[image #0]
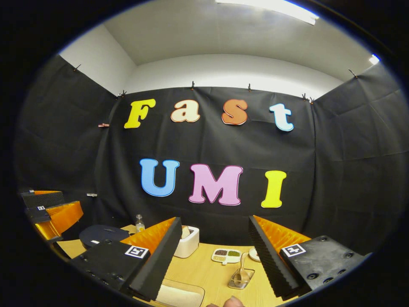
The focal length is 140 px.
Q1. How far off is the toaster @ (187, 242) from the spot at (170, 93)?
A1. 125.4 cm

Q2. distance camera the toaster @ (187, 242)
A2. 53.6 cm

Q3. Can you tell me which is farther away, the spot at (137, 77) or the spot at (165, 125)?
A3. the spot at (137, 77)

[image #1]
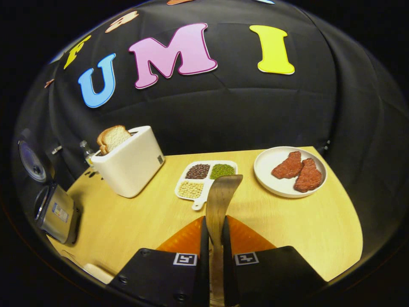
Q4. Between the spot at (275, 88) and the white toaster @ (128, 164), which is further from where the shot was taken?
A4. the spot at (275, 88)

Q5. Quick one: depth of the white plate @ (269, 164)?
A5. 32.9 cm

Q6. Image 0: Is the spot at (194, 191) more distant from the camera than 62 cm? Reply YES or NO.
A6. YES

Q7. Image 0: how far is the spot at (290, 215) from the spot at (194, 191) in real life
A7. 73.5 cm

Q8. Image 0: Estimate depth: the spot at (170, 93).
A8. 108.7 cm

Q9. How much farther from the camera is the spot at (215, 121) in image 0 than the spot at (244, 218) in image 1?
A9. 76.4 cm

